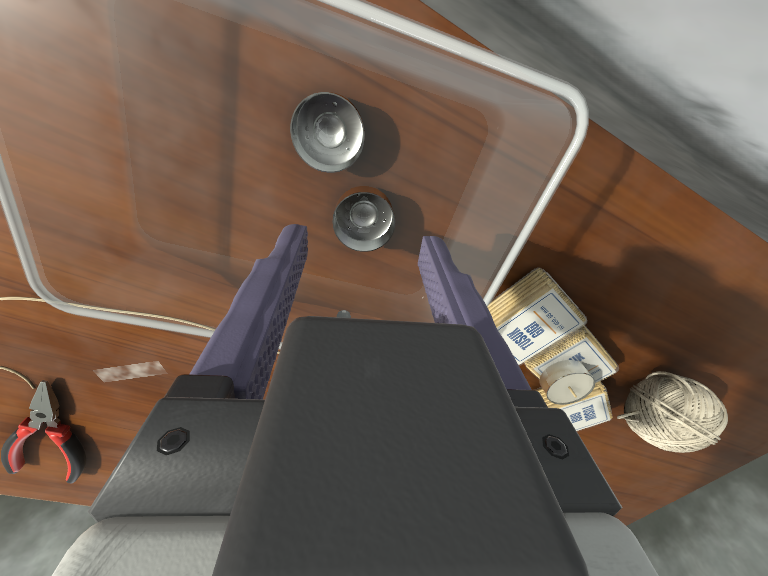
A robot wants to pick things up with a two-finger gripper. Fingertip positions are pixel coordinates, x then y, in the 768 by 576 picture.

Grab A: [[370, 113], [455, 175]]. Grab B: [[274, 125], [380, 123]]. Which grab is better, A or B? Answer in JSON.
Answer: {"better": "B", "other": "misses"}

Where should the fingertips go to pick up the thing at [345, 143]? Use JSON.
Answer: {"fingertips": [[279, 94], [373, 166]]}

